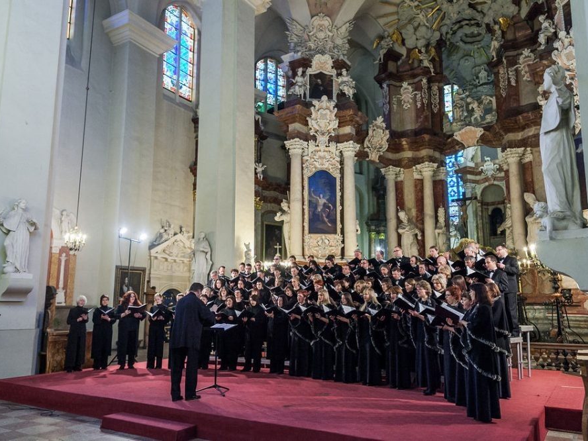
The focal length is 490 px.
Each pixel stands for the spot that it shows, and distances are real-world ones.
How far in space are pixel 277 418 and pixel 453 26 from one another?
20.4 metres

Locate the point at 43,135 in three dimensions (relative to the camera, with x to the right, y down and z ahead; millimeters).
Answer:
(-4551, -1546, 8967)

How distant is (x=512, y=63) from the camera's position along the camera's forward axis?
1784 cm

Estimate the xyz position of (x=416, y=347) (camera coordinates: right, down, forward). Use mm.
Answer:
(1720, 1794, 6908)

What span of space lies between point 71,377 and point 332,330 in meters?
4.29

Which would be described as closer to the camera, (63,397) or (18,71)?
(63,397)

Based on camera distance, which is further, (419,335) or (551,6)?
(551,6)

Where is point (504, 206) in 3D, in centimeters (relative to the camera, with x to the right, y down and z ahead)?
(1066, -69, 2477)

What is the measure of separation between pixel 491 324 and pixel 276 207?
16279 millimetres

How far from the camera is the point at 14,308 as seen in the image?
328 inches

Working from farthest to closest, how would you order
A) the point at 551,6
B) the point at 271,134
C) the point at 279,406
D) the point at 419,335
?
1. the point at 271,134
2. the point at 551,6
3. the point at 419,335
4. the point at 279,406

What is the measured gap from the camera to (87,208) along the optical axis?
49.5ft

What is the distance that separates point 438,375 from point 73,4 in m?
15.3

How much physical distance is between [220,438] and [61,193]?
450 inches

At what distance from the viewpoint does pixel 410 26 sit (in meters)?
19.9

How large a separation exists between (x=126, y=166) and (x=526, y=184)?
13.4 meters

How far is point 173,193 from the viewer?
17989mm

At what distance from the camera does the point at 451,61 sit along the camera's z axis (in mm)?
24234

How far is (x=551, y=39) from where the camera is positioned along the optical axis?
1574 cm

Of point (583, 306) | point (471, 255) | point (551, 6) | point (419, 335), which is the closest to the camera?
point (419, 335)

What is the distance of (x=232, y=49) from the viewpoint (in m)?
14.3

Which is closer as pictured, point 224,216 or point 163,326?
point 163,326

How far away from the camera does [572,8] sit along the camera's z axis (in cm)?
442
